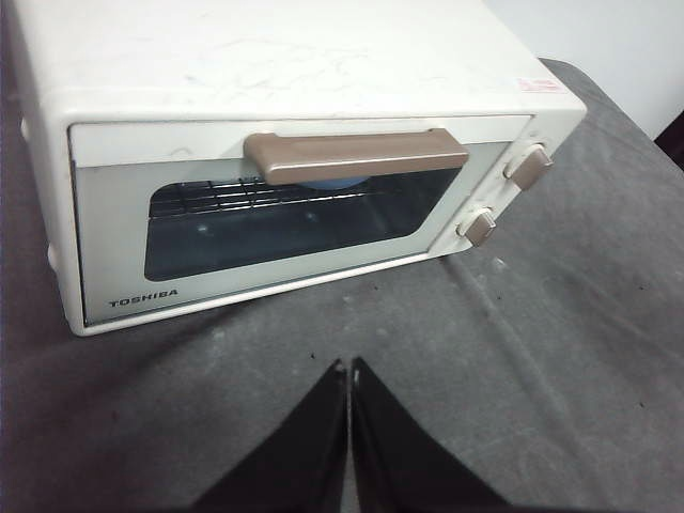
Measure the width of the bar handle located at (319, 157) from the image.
Probably around 0.022 m.
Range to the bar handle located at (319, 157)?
The camera is 0.243 m from the bar handle located at (319, 157).
